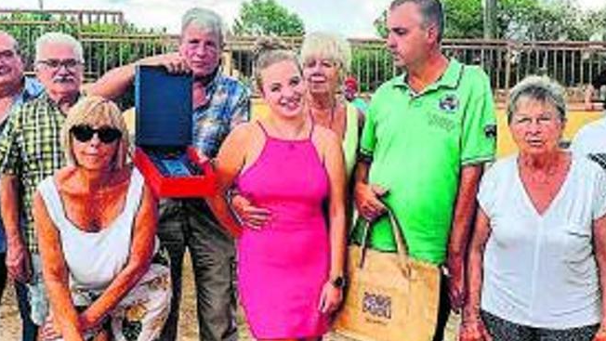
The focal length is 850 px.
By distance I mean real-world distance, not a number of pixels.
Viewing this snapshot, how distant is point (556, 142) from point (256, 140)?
39.0 inches

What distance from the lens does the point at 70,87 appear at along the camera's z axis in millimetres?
3436

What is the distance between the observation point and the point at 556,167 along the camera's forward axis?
265 cm

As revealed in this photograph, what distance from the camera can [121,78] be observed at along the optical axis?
11.3 feet

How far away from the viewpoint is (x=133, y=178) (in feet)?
9.61

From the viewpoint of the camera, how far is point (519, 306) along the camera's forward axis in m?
2.66

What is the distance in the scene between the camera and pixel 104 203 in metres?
2.89

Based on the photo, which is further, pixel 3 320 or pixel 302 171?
pixel 3 320

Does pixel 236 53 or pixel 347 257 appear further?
pixel 236 53

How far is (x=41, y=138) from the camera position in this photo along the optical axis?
11.1 ft

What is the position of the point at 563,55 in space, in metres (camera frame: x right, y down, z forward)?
(4.09, -1.81, 13.25)

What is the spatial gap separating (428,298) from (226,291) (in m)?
1.06

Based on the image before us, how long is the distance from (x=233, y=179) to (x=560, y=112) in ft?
3.66

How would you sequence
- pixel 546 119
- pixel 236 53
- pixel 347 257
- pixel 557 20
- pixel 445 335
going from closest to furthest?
pixel 546 119
pixel 347 257
pixel 445 335
pixel 236 53
pixel 557 20

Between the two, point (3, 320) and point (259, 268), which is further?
point (3, 320)

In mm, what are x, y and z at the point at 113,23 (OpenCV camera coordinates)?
(-3292, -2558, 14897)

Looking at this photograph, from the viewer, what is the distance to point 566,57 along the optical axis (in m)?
13.2

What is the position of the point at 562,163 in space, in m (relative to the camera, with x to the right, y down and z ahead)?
(0.82, -0.02, 2.65)

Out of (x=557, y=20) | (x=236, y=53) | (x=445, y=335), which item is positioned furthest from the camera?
(x=557, y=20)

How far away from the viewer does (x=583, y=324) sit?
8.60 ft

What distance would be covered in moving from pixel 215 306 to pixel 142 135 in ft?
3.03

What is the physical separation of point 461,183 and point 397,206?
0.77 feet

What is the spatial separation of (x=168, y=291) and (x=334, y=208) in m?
0.66
